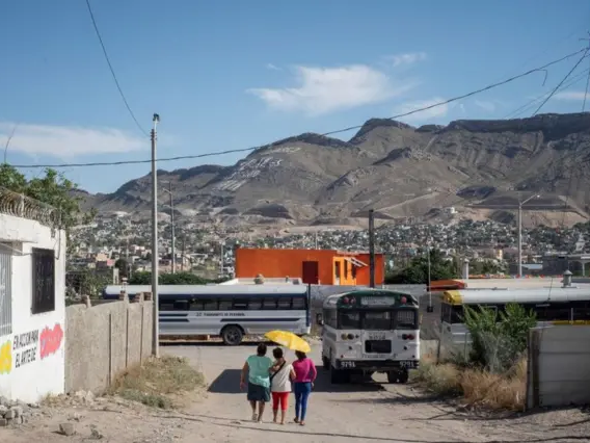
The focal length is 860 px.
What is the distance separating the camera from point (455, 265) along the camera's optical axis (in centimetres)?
6739

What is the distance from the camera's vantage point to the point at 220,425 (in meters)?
15.5

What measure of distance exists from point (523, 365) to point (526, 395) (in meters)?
2.52

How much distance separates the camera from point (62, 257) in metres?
17.1

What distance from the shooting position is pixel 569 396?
17448 millimetres

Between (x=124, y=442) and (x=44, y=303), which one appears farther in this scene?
(x=44, y=303)

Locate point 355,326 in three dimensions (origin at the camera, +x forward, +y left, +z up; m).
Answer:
(24.06, -1.69, -2.90)

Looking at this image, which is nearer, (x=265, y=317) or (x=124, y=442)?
(x=124, y=442)

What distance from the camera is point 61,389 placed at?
1637cm

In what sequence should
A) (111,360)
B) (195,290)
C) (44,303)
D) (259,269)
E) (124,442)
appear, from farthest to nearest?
(259,269) → (195,290) → (111,360) → (44,303) → (124,442)

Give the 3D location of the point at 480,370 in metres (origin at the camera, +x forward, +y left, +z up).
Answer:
(21.15, -4.52, -3.64)

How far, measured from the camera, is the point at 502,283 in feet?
123

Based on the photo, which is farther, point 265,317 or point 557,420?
point 265,317

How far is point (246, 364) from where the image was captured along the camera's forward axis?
16019mm

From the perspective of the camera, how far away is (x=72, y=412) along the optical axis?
45.5 feet

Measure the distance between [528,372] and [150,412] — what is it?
7.51 meters

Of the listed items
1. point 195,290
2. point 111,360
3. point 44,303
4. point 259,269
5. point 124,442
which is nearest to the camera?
point 124,442

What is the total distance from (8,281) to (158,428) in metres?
3.36

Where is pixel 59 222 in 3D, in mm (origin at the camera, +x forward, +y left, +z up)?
(16618, 4542, -10)

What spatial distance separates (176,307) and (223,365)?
10023mm

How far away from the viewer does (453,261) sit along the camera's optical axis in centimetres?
7033

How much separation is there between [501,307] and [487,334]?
33.5ft

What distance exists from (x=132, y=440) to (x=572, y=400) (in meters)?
9.37
